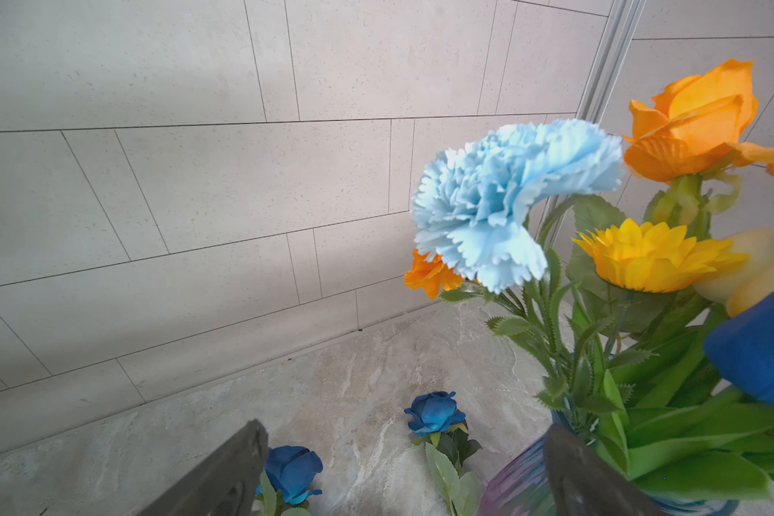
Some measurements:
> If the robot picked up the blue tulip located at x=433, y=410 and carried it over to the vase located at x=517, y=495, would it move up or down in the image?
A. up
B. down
B.
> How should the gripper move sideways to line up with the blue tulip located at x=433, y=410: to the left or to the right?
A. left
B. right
B.
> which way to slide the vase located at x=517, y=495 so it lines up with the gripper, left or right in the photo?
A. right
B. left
B.
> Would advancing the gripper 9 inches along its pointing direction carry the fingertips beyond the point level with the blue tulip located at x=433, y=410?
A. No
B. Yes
B.
